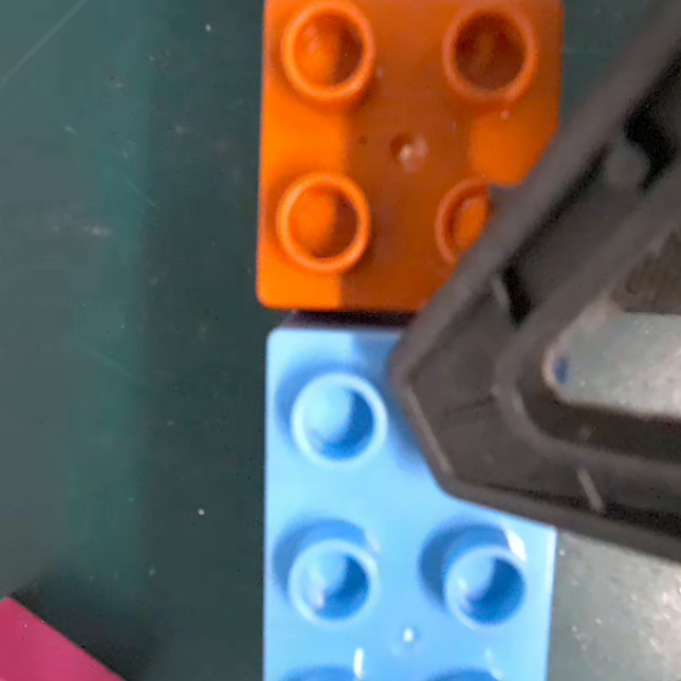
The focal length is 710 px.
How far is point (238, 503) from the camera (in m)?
0.133
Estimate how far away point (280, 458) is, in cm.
8.3
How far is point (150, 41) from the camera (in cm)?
12.8
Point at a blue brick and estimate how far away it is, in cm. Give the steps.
Position in the image: (409, 581)
Endpoints: (264, 618), (549, 620)
Size in the image = √((549 - 264)² + (620 - 618)²) = 285 px
Physical size ≈ 3.4 cm
Distance from the camera = focal length × physical size / size in the image = 710 × 3.4 / 285 = 8.5 cm
